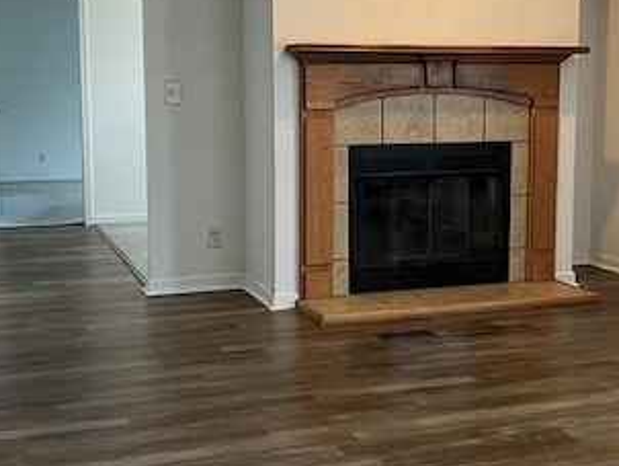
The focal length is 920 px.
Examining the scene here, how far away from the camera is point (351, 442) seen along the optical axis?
327cm

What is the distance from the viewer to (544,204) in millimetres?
5569

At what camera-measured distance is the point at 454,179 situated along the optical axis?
17.9 feet

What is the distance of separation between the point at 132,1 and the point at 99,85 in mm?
811

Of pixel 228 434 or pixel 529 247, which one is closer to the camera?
pixel 228 434

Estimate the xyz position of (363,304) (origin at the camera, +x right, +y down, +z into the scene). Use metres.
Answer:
(0.30, 0.39, 5.07)

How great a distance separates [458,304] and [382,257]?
0.57 meters

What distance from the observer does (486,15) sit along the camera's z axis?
5377 mm

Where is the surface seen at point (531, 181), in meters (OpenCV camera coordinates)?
(1.36, -0.31, 5.54)

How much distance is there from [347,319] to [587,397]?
1461 millimetres

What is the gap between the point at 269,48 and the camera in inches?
201

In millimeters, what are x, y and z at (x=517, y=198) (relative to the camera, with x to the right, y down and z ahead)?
(1267, -213, 5546)

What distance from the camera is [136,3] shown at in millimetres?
8215

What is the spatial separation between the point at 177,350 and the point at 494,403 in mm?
1577

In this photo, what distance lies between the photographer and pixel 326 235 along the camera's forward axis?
5231mm

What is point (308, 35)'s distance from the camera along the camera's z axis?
5.07 metres

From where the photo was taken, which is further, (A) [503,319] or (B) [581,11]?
(B) [581,11]

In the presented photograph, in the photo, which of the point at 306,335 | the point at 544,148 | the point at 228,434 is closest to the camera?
the point at 228,434

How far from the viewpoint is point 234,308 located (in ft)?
17.2

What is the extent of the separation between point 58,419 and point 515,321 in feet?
8.09

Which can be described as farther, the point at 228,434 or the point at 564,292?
the point at 564,292

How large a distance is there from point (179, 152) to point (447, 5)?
183 cm

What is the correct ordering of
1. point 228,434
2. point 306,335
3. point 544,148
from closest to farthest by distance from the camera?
point 228,434 → point 306,335 → point 544,148
